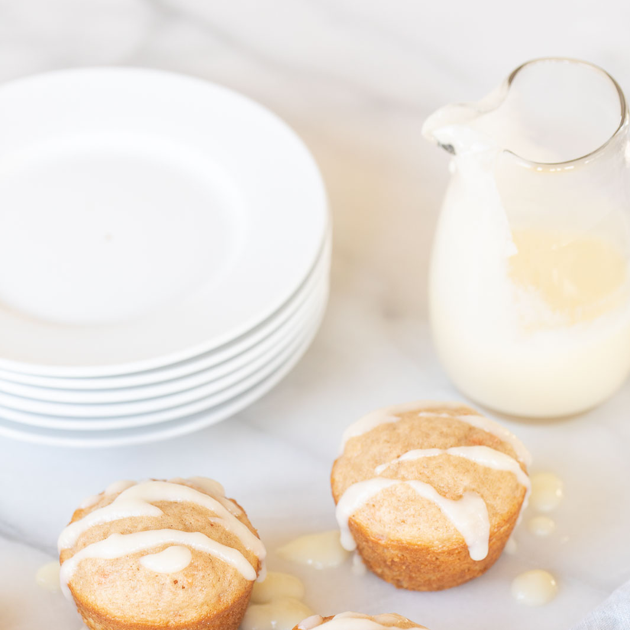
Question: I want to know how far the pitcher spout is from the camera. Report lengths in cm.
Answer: 63.0

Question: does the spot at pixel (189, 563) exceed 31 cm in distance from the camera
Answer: Yes

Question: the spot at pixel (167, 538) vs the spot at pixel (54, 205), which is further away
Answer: spot at pixel (54, 205)

